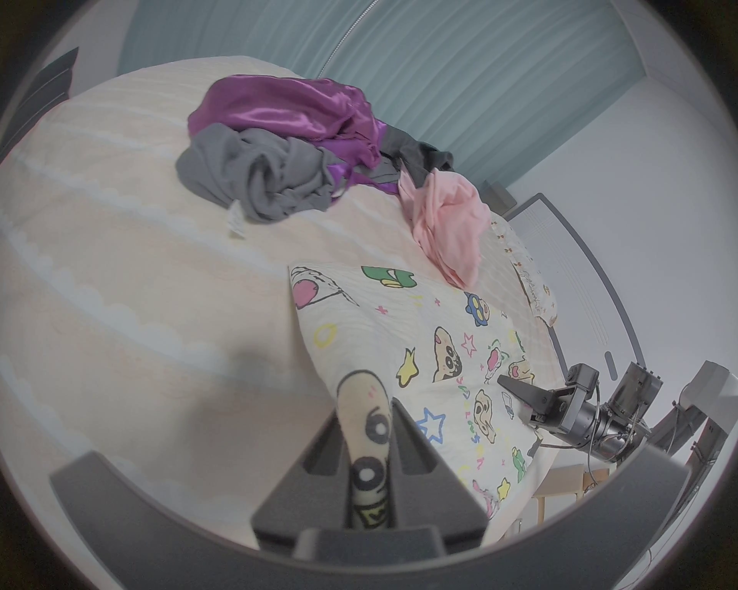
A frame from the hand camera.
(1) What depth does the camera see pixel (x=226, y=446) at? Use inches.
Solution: 3in
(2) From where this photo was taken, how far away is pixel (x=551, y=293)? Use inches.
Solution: 30in
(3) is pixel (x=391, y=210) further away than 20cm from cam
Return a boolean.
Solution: True
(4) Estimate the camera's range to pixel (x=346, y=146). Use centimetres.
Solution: 21cm
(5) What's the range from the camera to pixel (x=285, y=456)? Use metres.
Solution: 0.09m
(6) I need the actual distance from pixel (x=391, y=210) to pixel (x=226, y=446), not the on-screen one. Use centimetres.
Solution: 34cm
